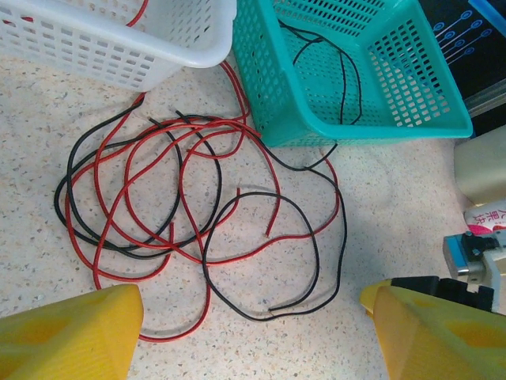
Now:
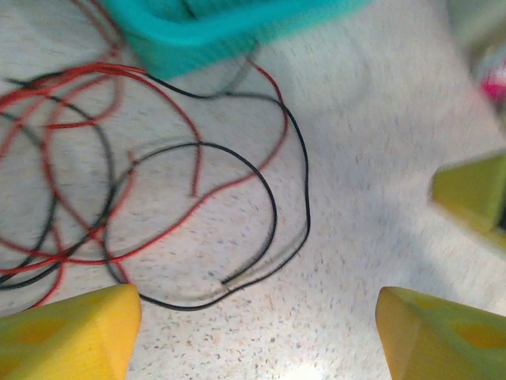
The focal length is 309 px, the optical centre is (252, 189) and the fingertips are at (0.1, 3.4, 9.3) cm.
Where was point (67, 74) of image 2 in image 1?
[212, 121]
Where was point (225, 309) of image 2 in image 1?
[268, 334]
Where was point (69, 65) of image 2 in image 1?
[210, 114]
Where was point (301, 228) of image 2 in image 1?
[331, 288]
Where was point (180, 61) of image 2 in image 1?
[292, 140]
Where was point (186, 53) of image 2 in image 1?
[305, 137]
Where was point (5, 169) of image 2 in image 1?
[154, 169]
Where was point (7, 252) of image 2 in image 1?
[138, 229]
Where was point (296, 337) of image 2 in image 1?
[312, 379]
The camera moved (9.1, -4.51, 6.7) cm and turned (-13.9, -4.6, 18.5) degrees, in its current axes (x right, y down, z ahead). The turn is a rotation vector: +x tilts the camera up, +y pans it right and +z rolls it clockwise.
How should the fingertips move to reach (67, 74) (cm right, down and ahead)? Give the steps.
Match in image 1: (212, 121)
Lens distortion: small
With the camera's turn undone = (212, 121) rotated by (13.9, 4.6, -18.5) degrees = (201, 53)
Parallax in x = 201 - 67 = 134 px
Pixels from centre = 201 - 252 = -51 px
Depth = (focal length × move right - pixels from centre × move ahead) / parallax = (309 × 9.1 - (-51) × 6.7) / 134 = (2811.9 - (-341.7)) / 134 = 3153.6 / 134 = 23.5 cm
Right of the camera ≈ -14.3 cm
Down from the camera ≈ -8.8 cm
Offset = (right, down, depth) - fingertips = (-14.3, -8.8, 23.5) - (0.1, 3.4, 9.3) = (-14.4, -12.2, 14.2) cm
Between the fingers? no
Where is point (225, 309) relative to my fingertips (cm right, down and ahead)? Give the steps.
Match in image 1: (268, 334)
Lens distortion: small
With the camera's turn undone = (268, 334) rotated by (13.9, 4.6, -18.5) degrees = (322, 237)
Parallax in x = 322 - 225 = 97 px
Pixels from centre = 322 - 252 = 70 px
Depth = (focal length × move right - pixels from centre × move ahead) / parallax = (309 × 9.1 - 70 × 6.7) / 97 = (2811.9 - 469) / 97 = 2342.9 / 97 = 24.2 cm
Right of the camera = (x - centre x) × depth / focal length = (225 - 252) × 24.2 / 309 = -2.1 cm
Down from the camera = (y - centre y) × depth / focal length = (309 - 189) × 24.2 / 309 = 9.4 cm
Offset = (right, down, depth) - fingertips = (-2.1, 9.4, 24.2) - (0.1, 3.4, 9.3) = (-2.2, 6.0, 14.9) cm
Between the fingers? no
